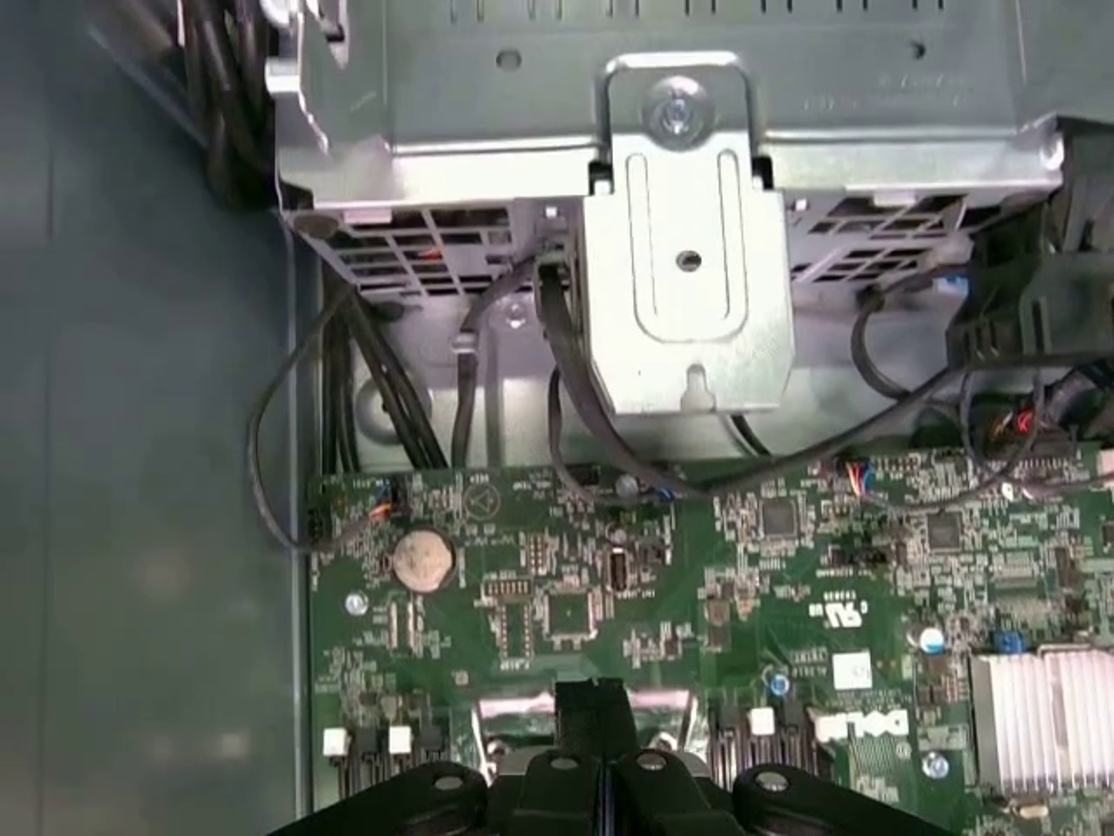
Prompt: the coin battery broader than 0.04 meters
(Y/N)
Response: N.

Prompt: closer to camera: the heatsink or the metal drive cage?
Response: The metal drive cage.

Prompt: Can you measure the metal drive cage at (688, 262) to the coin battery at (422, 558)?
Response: 0.131 meters.

